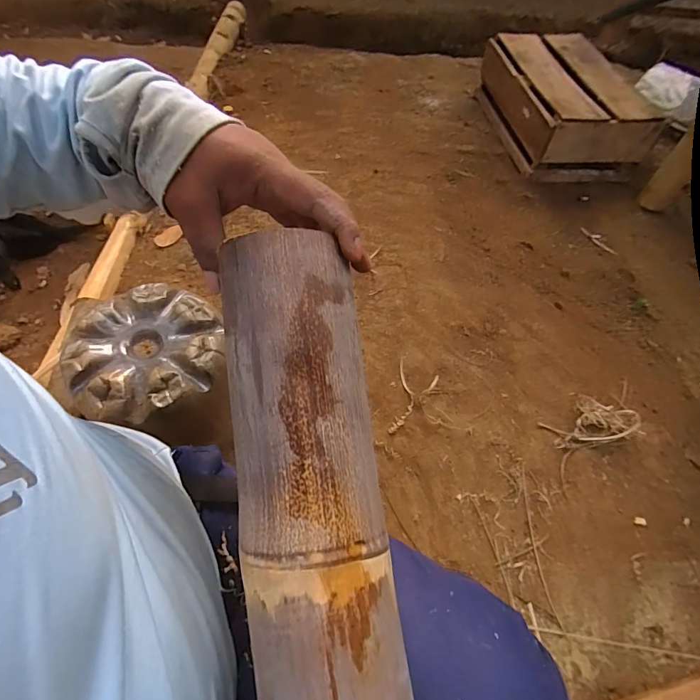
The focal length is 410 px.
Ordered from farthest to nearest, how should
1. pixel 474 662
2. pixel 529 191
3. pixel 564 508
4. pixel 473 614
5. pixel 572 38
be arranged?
pixel 572 38 → pixel 529 191 → pixel 564 508 → pixel 473 614 → pixel 474 662

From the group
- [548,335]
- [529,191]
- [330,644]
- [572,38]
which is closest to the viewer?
[330,644]

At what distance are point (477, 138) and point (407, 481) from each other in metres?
1.177

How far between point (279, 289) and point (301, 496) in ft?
0.359

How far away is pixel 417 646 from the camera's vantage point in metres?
0.267

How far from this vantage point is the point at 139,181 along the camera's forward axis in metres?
0.263

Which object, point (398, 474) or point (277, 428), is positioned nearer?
point (277, 428)

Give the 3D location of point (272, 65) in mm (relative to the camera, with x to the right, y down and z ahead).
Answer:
(-296, -1079, 1574)

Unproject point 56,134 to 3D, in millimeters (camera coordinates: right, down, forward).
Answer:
(-180, -132, 253)

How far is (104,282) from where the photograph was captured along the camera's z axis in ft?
3.138

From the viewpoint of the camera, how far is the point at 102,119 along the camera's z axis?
23.8 cm

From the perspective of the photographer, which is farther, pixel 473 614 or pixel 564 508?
pixel 564 508

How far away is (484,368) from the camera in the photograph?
3.009ft

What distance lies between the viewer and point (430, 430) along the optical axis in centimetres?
84.0

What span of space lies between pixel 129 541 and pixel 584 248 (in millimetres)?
1289

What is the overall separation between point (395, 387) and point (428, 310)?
8.62 inches

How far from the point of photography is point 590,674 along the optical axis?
0.654 metres

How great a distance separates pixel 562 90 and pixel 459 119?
34.1cm

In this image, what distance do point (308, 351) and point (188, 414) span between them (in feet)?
1.438

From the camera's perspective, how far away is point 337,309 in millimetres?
239

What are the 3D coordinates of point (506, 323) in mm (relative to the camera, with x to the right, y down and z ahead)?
(367, -62, 978)

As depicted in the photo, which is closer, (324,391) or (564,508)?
(324,391)

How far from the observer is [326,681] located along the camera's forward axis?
0.191 meters
